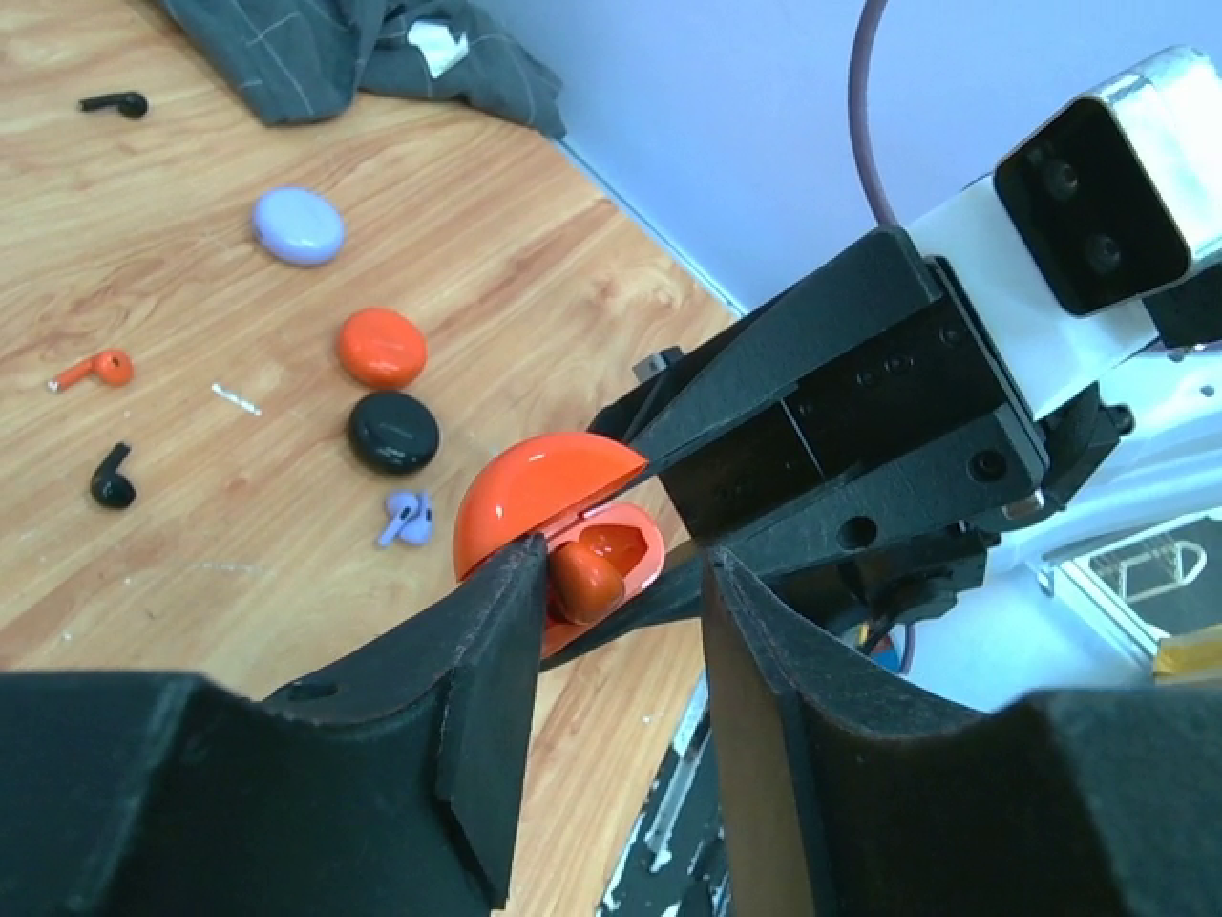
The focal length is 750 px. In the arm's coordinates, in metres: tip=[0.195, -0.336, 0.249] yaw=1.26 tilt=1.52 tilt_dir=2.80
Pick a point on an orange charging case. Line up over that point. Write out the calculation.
Orange charging case: at (545, 486)
Where the gripper would land: (599, 573)
Error right in the picture ≈ -0.019 m
Error up in the picture ≈ 0.009 m
Picture right, in the arm's axes = (cos(yaw), sin(yaw)) = (cos(1.26), sin(1.26)) = (0.306, 0.952)
Picture up, in the arm's axes = (-sin(yaw), cos(yaw)) = (-0.952, 0.306)
Move = error right · picture right + error up · picture up = -0.019 · (0.306, 0.952) + 0.009 · (-0.952, 0.306) = (-0.014, -0.015) m
Goal = tip + move = (0.195, -0.336) + (-0.014, -0.015) = (0.181, -0.351) m
Length of the move = √((-0.014)² + (-0.015)²) = 0.021 m
Lined up before moving (within 0.02 m)? 0.021 ≥ 0.02, so no
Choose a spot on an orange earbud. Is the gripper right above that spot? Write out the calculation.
Orange earbud: at (111, 367)
Where the gripper would land: (599, 573)
Error right in the picture ≈ -0.147 m
Error up in the picture ≈ 0.159 m
Picture right, in the arm's axes = (cos(yaw), sin(yaw)) = (cos(1.26), sin(1.26)) = (0.306, 0.952)
Picture up, in the arm's axes = (-sin(yaw), cos(yaw)) = (-0.952, 0.306)
Move = error right · picture right + error up · picture up = -0.147 · (0.306, 0.952) + 0.159 · (-0.952, 0.306) = (-0.196, -0.091) m
Goal = tip + move = (0.195, -0.336) + (-0.196, -0.091) = (-0.001, -0.427) m
Length of the move = √((-0.196)² + (-0.091)²) = 0.216 m
Lined up (within 0.02 m)? 0.216 ≥ 0.02, so no
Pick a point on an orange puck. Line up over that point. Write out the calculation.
Orange puck: at (379, 344)
Where the gripper would land: (599, 573)
Error right in the picture ≈ -0.038 m
Error up in the picture ≈ 0.223 m
Picture right, in the arm's axes = (cos(yaw), sin(yaw)) = (cos(1.26), sin(1.26)) = (0.306, 0.952)
Picture up, in the arm's axes = (-sin(yaw), cos(yaw)) = (-0.952, 0.306)
Move = error right · picture right + error up · picture up = -0.038 · (0.306, 0.952) + 0.223 · (-0.952, 0.306) = (-0.224, 0.032) m
Goal = tip + move = (0.195, -0.336) + (-0.224, 0.032) = (-0.029, -0.304) m
Length of the move = √((-0.224)² + 0.032²) = 0.226 m
Lined up before moving (within 0.02 m)? 0.226 ≥ 0.02, so no
